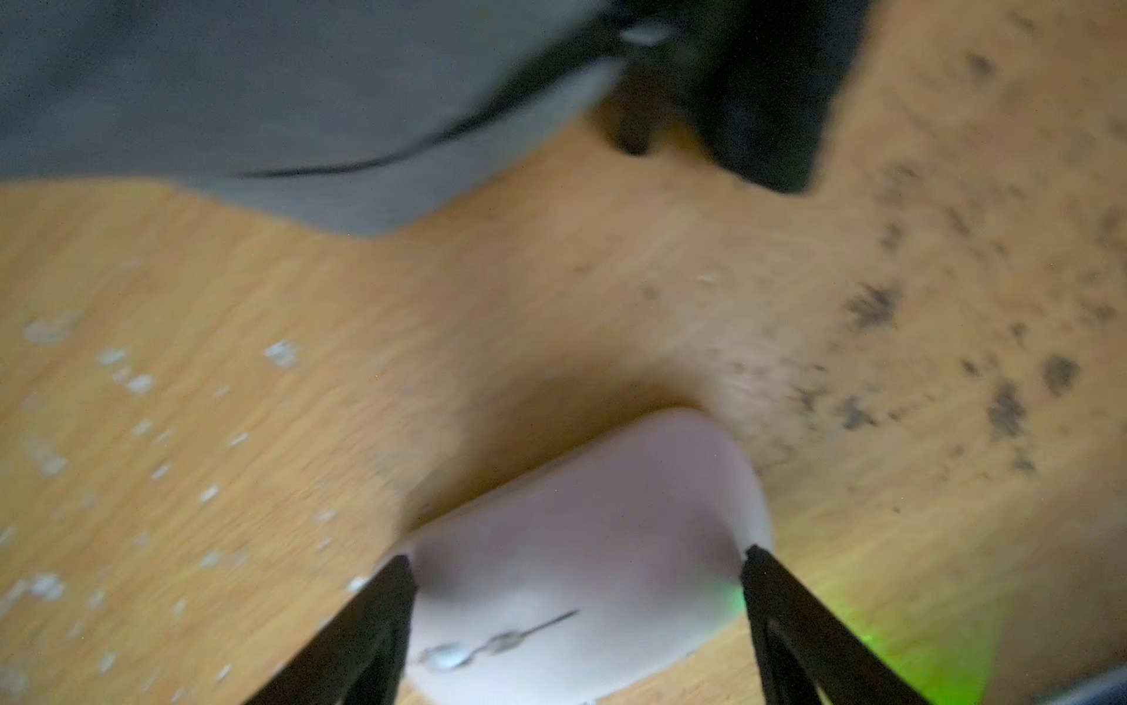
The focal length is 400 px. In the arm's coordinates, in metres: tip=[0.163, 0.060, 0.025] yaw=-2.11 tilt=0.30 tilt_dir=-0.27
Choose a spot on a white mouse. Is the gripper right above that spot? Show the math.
White mouse: pixel (584, 520)
Going straight down, the gripper lands at: (564, 576)
Error right in the picture ≈ 0.004 m
Error up in the picture ≈ 0.012 m
Picture right, in the arm's axes = (cos(yaw), sin(yaw)) = (cos(-2.11), sin(-2.11)) = (-0.513, -0.858)
Picture up, in the arm's axes = (-sin(yaw), cos(yaw)) = (0.858, -0.513)
Move = error right · picture right + error up · picture up = 0.004 · (-0.513, -0.858) + 0.012 · (0.858, -0.513) = (0.008, -0.010) m
Goal = tip + move = (0.163, 0.060) + (0.008, -0.010) = (0.171, 0.050) m
Distance to move = √(0.008² + (-0.010)²) = 0.013 m
Lined up (within 0.02 m)? 0.013 < 0.02, so yes
